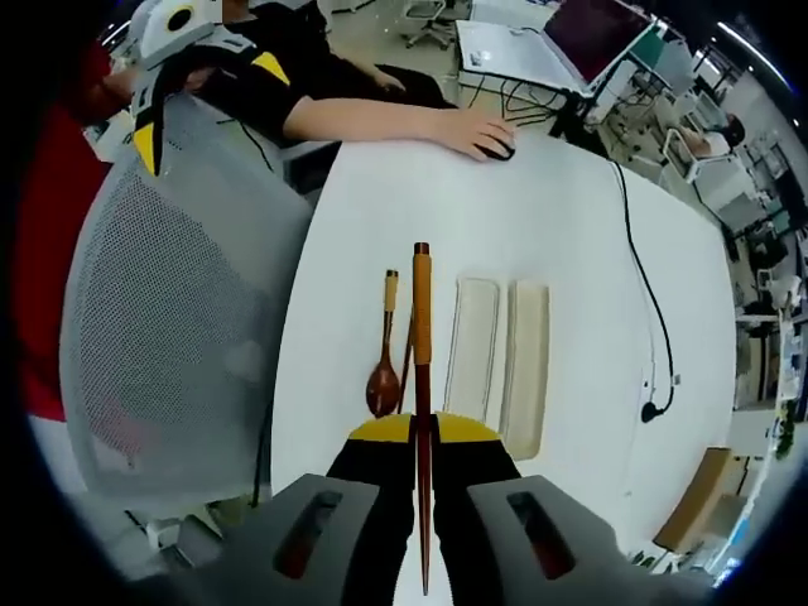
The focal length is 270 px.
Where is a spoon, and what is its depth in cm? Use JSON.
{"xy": [385, 365], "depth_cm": 31.1}
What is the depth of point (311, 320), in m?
0.328
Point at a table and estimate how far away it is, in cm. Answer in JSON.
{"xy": [594, 253], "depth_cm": 37.5}
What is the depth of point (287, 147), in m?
0.557
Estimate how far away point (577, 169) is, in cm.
42.4
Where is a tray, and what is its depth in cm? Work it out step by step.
Location: (472, 347)
Opposite edges: (452, 347), (494, 351)
Span in the image = √((494 − 452)² + (351 − 347)²) = 42 px
Real span ≈ 5.5 cm
Depth = focal length × real span ÷ span in the image = 270 × 5.5 ÷ 42 = 35.4 cm
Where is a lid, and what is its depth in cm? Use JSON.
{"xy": [525, 360], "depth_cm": 31.2}
